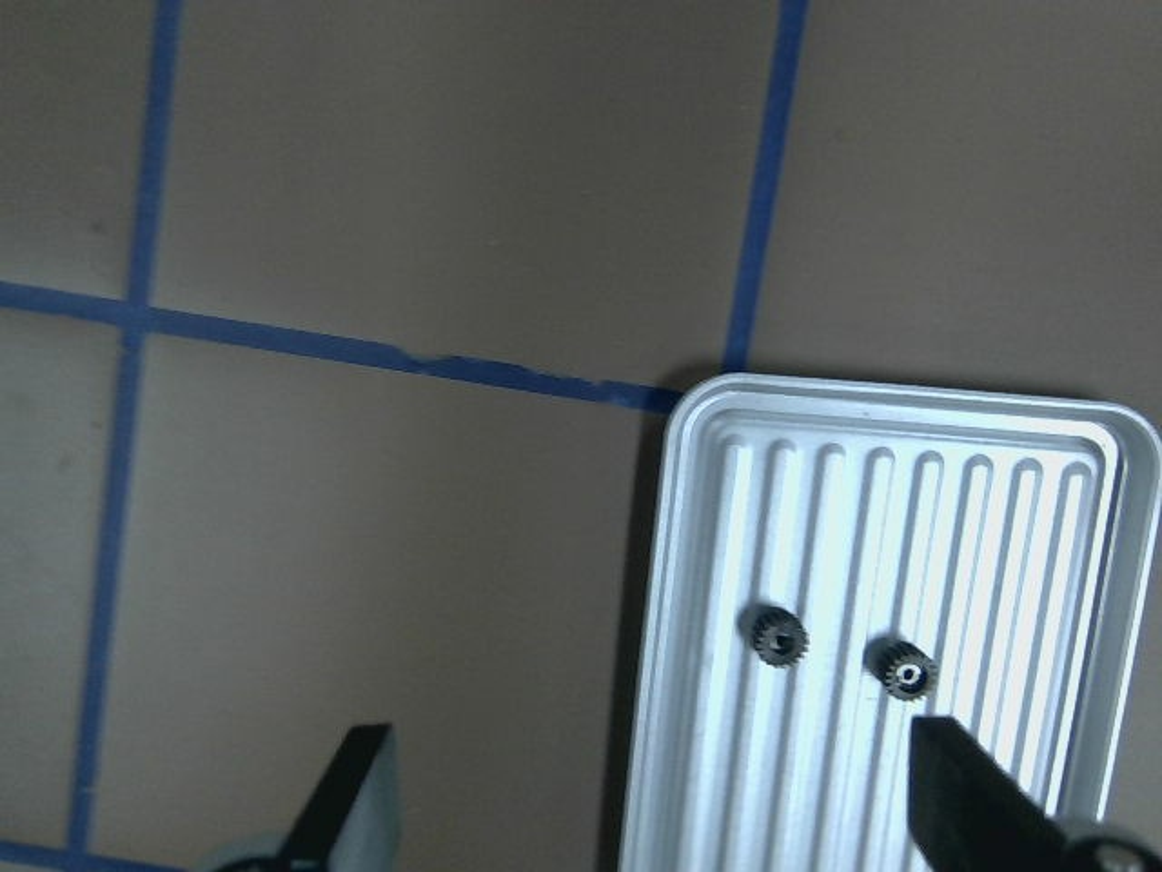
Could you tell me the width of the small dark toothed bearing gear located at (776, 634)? 0.9 inches
